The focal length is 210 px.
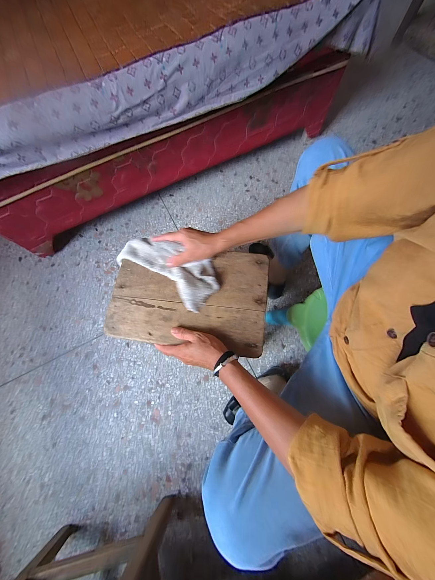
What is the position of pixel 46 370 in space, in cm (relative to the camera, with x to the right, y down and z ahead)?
(-59.5, 28.1, 73.2)

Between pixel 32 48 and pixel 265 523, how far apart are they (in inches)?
42.31

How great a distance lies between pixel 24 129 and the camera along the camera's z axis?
469 millimetres

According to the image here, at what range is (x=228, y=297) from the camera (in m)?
0.418

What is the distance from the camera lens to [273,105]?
750 mm

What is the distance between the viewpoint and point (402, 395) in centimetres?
18.5

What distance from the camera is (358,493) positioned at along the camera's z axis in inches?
8.33

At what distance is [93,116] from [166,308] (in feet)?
1.632

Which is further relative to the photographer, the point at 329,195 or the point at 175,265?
the point at 175,265

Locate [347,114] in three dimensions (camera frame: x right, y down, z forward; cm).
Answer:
(64.9, -87.3, 104.5)

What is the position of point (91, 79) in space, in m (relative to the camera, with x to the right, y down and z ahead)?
(-0.290, -0.483, 0.483)

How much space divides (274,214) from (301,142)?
0.900 m

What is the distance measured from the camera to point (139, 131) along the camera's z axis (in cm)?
58.3

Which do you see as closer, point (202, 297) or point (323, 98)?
point (202, 297)

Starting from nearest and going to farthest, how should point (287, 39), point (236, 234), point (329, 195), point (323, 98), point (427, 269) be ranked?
point (427, 269) < point (329, 195) < point (236, 234) < point (287, 39) < point (323, 98)

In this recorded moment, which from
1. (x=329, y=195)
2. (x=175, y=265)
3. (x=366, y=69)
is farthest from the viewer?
(x=366, y=69)

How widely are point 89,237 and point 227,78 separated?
29.19 inches

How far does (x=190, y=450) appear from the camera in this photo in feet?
2.086

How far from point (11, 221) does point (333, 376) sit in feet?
3.176

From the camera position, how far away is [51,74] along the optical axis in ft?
1.650

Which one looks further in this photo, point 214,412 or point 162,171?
point 162,171

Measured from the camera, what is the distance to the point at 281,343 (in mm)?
716

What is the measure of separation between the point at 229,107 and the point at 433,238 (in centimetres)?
70.5
